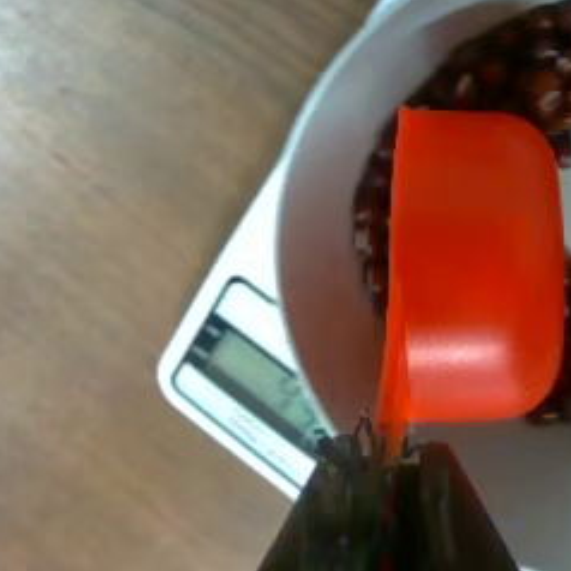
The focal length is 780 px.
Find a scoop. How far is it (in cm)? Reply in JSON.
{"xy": [476, 221], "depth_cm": 12.2}
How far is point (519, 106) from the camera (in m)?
0.16
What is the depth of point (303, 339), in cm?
15.2
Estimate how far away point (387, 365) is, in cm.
11.4
